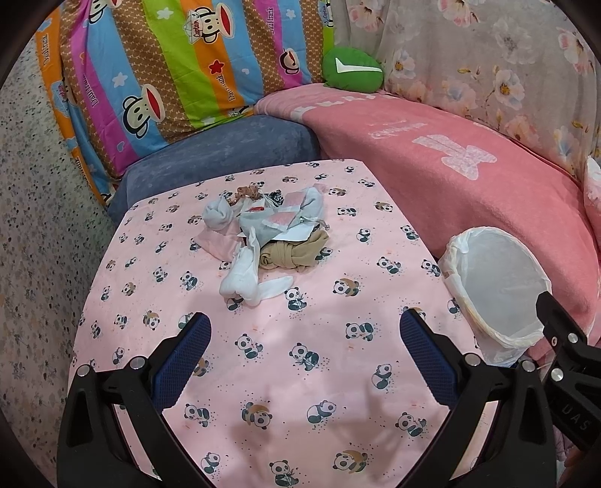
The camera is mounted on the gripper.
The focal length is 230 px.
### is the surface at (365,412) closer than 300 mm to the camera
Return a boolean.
True

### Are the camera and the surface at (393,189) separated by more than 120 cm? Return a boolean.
False

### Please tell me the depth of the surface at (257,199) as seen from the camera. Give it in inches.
16.9 in.

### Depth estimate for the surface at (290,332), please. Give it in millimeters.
It's about 270 mm away.

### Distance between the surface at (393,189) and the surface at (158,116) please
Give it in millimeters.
They're about 922 mm apart.

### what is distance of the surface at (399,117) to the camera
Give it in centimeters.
The depth is 70.7 cm.

